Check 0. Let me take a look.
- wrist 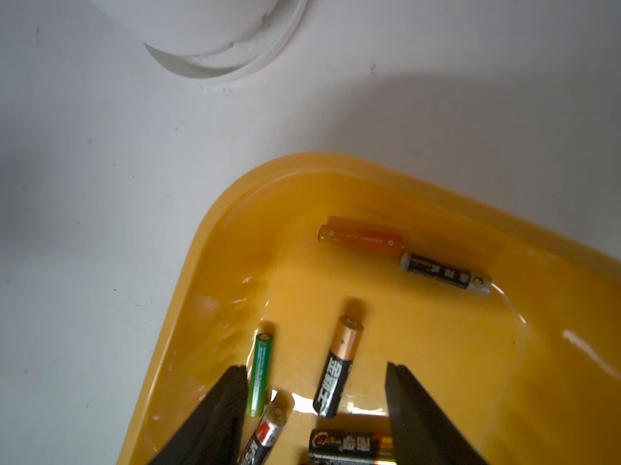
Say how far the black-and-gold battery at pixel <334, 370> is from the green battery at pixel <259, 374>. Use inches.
roughly 1.7in
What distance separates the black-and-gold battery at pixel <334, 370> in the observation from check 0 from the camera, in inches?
roughly 5.4in
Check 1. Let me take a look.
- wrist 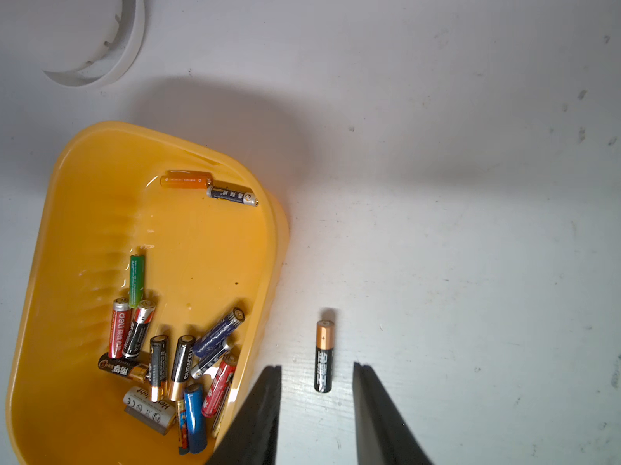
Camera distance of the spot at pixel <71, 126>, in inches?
roughly 9.7in
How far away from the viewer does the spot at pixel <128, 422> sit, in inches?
roughly 9.0in
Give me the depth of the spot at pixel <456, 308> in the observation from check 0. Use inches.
roughly 5.2in
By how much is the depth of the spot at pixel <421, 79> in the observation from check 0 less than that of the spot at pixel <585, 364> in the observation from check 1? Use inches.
1.5in
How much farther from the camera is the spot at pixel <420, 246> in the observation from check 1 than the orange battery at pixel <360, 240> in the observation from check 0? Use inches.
2.2in
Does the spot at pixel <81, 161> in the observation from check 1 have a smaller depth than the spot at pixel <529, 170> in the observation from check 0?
nope
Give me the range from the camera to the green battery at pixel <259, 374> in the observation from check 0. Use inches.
roughly 5.8in
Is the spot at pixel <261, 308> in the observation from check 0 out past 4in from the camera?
yep
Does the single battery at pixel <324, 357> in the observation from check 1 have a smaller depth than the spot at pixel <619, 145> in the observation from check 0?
nope
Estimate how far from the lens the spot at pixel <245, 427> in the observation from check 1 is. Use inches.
roughly 2.7in
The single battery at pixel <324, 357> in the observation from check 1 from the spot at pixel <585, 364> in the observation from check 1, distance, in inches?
roughly 6.9in
